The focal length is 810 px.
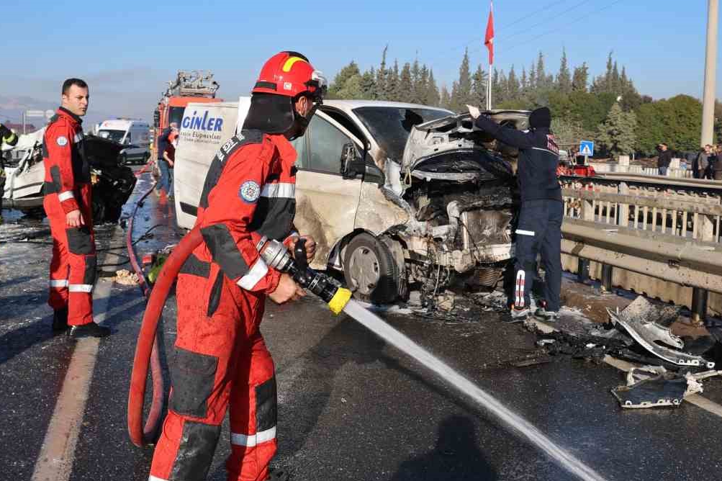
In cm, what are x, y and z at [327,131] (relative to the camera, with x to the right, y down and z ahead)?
(-35, -116, 861)

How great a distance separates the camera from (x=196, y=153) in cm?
1064

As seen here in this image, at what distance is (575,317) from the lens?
767 cm

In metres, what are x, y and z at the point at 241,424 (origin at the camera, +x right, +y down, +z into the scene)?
(-0.53, 0.81, 3.60)

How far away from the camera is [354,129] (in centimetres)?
848

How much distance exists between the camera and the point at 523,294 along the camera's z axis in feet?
24.9

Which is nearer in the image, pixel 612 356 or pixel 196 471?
pixel 196 471

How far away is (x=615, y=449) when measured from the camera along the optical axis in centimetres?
443

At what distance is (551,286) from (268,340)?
2.67m

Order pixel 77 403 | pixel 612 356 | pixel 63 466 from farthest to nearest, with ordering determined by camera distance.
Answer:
pixel 612 356
pixel 77 403
pixel 63 466

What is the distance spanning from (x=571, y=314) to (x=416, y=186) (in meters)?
1.92

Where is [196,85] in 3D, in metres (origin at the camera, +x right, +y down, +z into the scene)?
(-6.03, -5.71, 29.61)

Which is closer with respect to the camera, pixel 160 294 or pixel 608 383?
pixel 160 294

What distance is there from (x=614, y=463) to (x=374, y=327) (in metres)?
3.20

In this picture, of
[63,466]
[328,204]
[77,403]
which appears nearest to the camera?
[63,466]

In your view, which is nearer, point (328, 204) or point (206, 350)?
point (206, 350)

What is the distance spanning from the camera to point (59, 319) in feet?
22.4

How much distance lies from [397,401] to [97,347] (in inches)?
102

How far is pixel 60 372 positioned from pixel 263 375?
2.68m

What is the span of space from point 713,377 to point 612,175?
13.9 m

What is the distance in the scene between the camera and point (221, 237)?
3115 millimetres

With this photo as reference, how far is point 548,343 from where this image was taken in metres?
6.48

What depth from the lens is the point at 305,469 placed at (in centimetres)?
405
